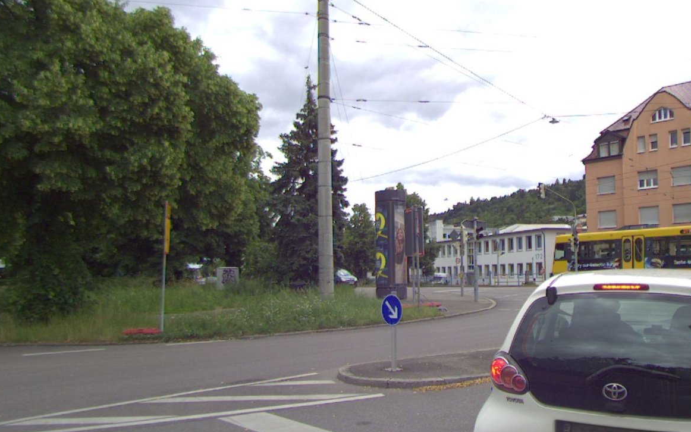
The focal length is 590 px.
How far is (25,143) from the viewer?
60.1 ft

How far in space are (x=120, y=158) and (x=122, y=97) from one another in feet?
4.98

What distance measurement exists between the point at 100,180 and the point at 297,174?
16.2 meters

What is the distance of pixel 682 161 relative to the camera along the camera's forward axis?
1913 inches

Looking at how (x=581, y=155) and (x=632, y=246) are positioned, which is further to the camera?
(x=581, y=155)

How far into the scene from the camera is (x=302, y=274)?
106 feet

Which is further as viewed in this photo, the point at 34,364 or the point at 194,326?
the point at 194,326

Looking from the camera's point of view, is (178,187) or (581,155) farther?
(581,155)

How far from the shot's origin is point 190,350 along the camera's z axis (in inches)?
456

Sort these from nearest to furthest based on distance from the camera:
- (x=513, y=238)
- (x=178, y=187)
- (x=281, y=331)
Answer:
(x=281, y=331) < (x=178, y=187) < (x=513, y=238)

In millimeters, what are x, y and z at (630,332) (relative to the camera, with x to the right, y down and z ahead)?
(1924, 757, 3718)

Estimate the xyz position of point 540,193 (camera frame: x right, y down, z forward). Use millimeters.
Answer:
(11757, -1299, 34177)

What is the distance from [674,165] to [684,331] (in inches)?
2129

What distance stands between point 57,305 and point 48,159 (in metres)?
4.38

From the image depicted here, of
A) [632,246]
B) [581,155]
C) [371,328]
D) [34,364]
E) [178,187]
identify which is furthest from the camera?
[581,155]

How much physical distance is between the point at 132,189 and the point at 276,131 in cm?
1653

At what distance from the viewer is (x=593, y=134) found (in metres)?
54.8

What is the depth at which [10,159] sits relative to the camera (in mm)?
16635

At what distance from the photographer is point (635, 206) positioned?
5139 centimetres

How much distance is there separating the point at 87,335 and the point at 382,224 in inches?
550

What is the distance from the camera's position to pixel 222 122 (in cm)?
1954

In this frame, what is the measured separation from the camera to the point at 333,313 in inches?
678

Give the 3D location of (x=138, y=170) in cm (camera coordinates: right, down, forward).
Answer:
(-539, -113, 1637)
